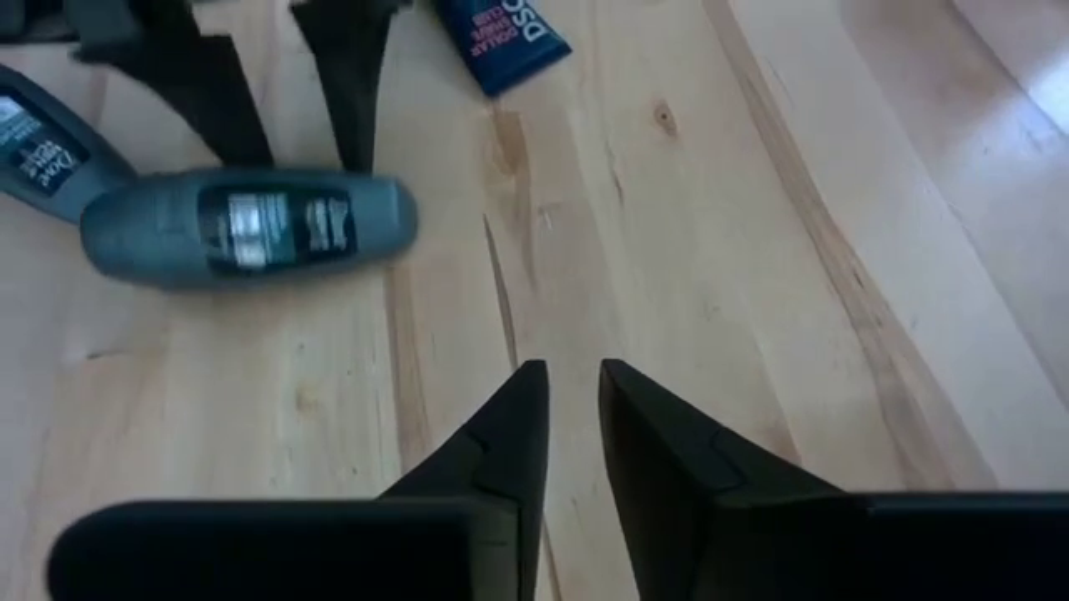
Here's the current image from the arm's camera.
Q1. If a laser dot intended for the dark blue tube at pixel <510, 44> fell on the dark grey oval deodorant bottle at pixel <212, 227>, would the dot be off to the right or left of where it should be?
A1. Left

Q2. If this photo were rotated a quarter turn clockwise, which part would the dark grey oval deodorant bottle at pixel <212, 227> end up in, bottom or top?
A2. Top

